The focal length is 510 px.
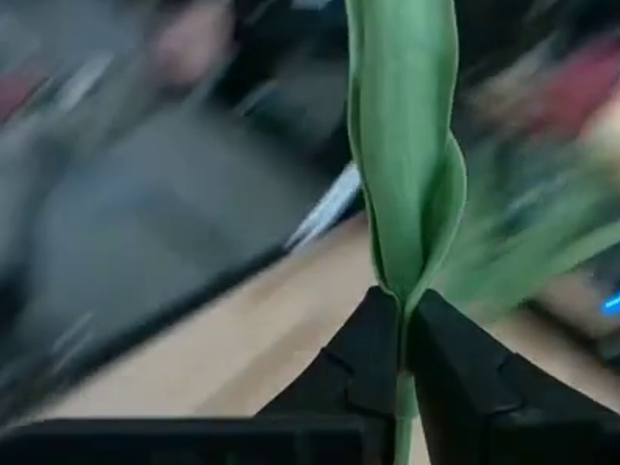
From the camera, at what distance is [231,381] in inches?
14.51

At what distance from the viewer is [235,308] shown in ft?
1.384

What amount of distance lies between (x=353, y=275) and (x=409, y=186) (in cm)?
40.0

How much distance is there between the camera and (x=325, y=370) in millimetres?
70

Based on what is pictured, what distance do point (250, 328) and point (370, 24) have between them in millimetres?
339

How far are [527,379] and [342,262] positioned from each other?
1.454 feet

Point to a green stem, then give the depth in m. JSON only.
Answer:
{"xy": [402, 138], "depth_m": 0.101}

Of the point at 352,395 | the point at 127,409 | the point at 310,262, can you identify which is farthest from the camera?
the point at 310,262

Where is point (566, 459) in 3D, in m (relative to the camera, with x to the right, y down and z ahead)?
(0.021, 0.018, 0.039)

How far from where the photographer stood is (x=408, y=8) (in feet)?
0.321

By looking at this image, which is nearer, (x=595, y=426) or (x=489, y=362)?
(x=595, y=426)

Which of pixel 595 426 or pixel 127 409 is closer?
pixel 595 426

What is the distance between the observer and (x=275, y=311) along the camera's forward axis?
431 mm

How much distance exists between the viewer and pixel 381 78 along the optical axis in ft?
0.324

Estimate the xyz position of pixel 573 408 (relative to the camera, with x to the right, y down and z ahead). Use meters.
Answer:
(0.031, 0.021, 0.057)

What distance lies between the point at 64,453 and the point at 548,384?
0.055 meters

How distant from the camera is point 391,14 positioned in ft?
0.319

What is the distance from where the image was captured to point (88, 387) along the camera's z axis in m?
0.336
